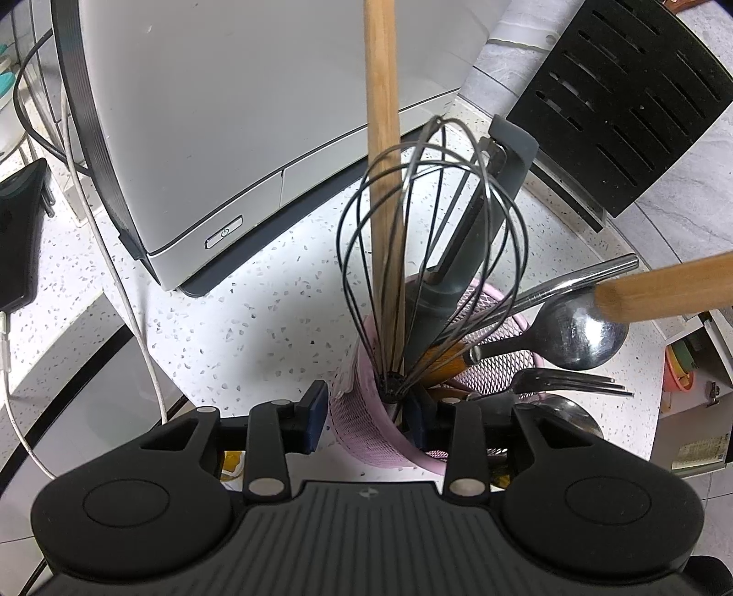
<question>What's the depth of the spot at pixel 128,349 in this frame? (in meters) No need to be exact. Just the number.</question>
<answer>0.26</answer>
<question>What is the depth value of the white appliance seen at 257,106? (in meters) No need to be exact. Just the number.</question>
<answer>0.14</answer>
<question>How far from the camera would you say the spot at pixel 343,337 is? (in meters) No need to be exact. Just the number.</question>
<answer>0.23</answer>
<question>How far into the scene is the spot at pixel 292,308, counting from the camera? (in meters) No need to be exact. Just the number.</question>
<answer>0.23</answer>
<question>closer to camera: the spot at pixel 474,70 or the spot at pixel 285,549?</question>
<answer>spot at pixel 285,549</answer>
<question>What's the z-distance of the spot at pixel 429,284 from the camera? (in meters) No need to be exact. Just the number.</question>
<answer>0.12</answer>
